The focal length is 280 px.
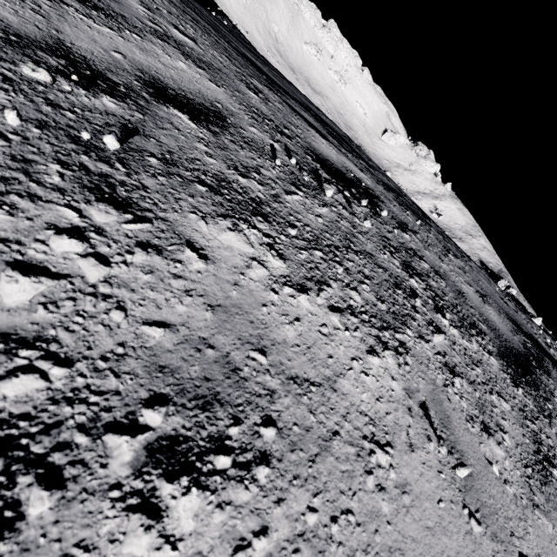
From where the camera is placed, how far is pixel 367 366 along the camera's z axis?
99 centimetres

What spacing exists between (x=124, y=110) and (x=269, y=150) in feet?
2.67

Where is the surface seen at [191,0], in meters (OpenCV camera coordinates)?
(-1.41, -4.52, 4.53)

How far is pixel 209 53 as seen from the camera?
2094 millimetres

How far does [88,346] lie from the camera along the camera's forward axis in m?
0.54

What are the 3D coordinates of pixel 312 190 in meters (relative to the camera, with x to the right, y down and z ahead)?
(0.20, -0.54, 1.70)

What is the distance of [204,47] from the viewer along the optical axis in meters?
2.12

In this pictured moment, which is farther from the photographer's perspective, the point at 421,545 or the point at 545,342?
the point at 545,342

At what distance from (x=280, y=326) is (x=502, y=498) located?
1034mm

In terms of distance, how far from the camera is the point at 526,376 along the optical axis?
7.43ft

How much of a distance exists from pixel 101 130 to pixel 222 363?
0.85 metres

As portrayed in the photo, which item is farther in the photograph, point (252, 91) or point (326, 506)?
point (252, 91)

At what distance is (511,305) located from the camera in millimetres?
4273

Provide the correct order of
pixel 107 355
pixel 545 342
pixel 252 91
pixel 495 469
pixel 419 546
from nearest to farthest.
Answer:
1. pixel 107 355
2. pixel 419 546
3. pixel 495 469
4. pixel 252 91
5. pixel 545 342

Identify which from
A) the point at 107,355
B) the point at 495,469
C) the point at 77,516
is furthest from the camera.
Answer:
the point at 495,469

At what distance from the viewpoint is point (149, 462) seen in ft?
1.63

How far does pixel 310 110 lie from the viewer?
14.1ft

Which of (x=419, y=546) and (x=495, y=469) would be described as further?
(x=495, y=469)

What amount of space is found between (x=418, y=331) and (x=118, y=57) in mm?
1907

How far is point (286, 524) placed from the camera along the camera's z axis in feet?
1.85

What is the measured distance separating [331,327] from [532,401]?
6.41ft

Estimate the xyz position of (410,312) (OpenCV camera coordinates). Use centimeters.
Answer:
(72, 18, 152)

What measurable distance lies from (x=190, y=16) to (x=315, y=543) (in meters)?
3.69
